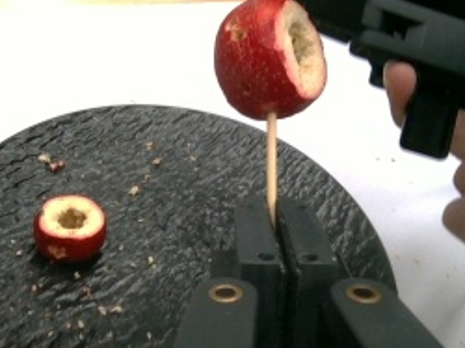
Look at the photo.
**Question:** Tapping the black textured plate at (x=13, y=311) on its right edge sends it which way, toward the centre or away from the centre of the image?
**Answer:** away from the centre

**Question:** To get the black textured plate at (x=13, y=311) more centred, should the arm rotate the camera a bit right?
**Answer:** no

